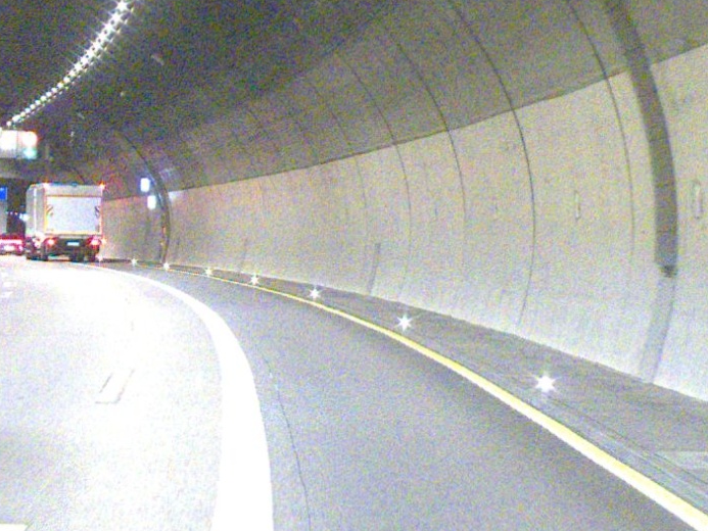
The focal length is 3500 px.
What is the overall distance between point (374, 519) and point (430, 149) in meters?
49.2

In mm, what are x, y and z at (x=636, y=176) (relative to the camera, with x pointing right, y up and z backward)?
(3098, 971, -38262)

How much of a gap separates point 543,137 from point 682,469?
27071mm

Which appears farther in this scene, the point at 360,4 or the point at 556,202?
the point at 360,4

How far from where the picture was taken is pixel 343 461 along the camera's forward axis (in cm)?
2149

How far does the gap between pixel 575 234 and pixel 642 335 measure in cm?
854

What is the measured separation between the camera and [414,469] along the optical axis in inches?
813

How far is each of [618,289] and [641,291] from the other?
2.04 m

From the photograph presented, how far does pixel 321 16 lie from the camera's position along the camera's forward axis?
231 feet

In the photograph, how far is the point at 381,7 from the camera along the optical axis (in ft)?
196

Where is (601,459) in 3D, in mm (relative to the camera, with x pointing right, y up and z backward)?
(1528, -1191, -21657)

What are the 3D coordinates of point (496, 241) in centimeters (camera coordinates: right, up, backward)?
(228, 39, -5637)

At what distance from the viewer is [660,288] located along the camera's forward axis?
119 ft

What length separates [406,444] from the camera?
76.3 feet

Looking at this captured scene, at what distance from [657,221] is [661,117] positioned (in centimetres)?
149

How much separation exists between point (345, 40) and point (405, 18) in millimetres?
12213

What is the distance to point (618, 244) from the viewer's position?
132 ft

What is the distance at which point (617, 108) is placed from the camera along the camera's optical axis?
3890 cm

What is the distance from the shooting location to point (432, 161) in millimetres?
66835
